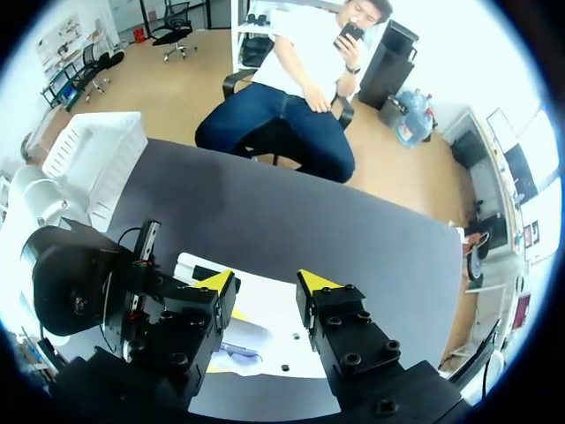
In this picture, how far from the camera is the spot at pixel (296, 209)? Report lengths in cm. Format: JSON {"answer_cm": 30.2}
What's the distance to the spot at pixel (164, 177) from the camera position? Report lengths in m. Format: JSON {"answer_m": 0.300}
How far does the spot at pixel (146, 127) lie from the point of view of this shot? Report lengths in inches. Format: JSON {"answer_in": 49.0}
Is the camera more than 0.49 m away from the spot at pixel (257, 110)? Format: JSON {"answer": true}
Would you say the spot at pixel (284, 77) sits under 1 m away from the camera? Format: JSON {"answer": true}
